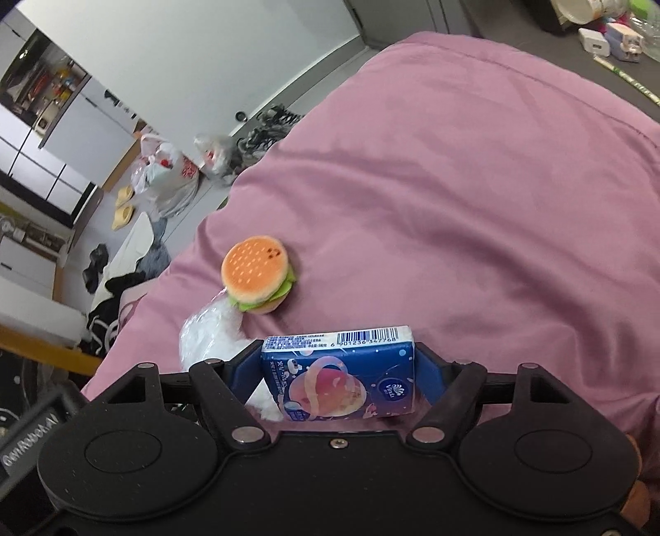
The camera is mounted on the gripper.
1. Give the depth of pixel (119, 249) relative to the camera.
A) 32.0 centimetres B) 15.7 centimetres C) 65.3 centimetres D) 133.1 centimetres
D
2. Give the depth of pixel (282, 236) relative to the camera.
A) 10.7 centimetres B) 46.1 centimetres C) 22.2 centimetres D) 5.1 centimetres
C
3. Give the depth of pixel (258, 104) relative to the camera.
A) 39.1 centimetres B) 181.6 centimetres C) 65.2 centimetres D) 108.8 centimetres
D
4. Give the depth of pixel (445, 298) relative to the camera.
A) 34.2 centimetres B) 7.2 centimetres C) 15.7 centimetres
C
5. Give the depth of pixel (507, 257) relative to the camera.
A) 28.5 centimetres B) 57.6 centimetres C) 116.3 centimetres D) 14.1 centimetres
D
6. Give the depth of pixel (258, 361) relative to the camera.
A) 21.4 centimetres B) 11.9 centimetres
B
